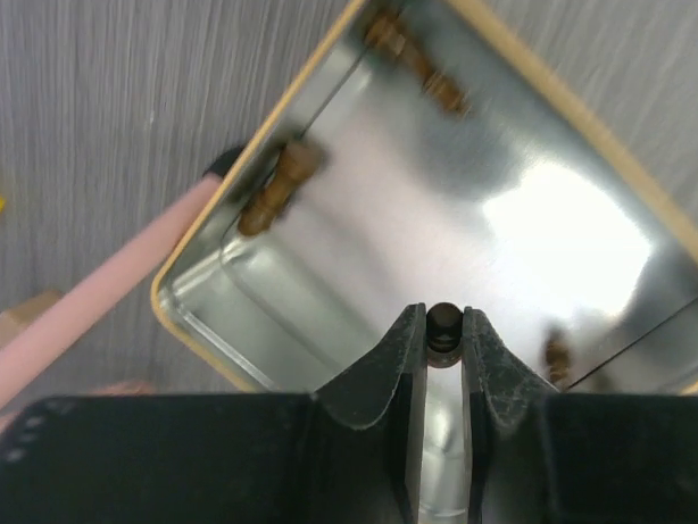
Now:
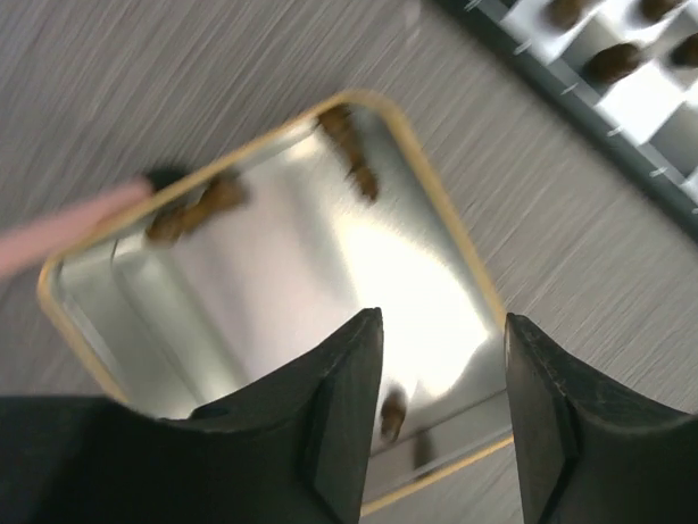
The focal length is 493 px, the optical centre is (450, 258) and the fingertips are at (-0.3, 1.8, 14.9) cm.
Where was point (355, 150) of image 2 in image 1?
[420, 57]
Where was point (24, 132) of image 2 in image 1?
[107, 156]
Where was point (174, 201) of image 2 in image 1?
[248, 183]
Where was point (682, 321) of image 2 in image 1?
out of view
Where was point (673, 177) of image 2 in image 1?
out of view
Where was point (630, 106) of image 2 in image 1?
out of view
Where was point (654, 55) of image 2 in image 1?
out of view
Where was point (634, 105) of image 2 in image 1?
out of view
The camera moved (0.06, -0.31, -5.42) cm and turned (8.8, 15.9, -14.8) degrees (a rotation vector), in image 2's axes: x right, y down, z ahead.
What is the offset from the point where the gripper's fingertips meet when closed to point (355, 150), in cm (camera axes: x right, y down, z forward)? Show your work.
Same point in image 1: (420, 57)
Lens distortion: small
Corrected for the turn = (420, 57) rotated by (-8.8, -15.9, 14.8) degrees = (327, 115)
Disparity in y = 115 − 150 = -35 px
Pixels from centre = 115 − 258 = -143 px
Depth = (focal length × move down − pixels from centre × move ahead) / disparity = (493 × (-0.31) − (-143) × (-5.42)) / (-35) = (-152.83 − 775.06) / (-35) = -927.89 / (-35) = 26.5 cm
Right of the camera = (x − centre x) × depth / focal length = (355 − 450) × 26.5 / 493 = -5.1 cm
Down from the camera = (y − centre y) × depth / focal length = (150 − 258) × 26.5 / 493 = -5.8 cm
From the fingertips = (right, down, depth) − fingertips = (-5.1, -5.8, 26.5) − (-0.3, 1.8, 14.9) = (-4.8, -7.6, 11.6) cm
Between the fingers? no
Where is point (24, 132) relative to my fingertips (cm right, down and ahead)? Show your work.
Same point in image 1: (107, 156)
Lens distortion: small
Corrected for the turn = (107, 156) rotated by (-8.8, -15.9, 14.8) degrees = (-88, 93)
Disparity in x = -88 − 24 = -112 px
Pixels from centre = -88 − 450 = -538 px
Depth = (focal length × move right − pixels from centre × move ahead) / disparity = (493 × 0.06 − (-538) × (-5.42)) / (-112) = (29.58 − 2915.96) / (-112) = -2886.38 / (-112) = 25.8 cm
Right of the camera ≈ -22.6 cm
Down from the camera ≈ -6.7 cm
From the fingertips = (right, down, depth) − fingertips = (-22.6, -6.7, 25.8) − (-0.3, 1.8, 14.9) = (-22.3, -8.5, 10.9) cm
Between the fingers? no
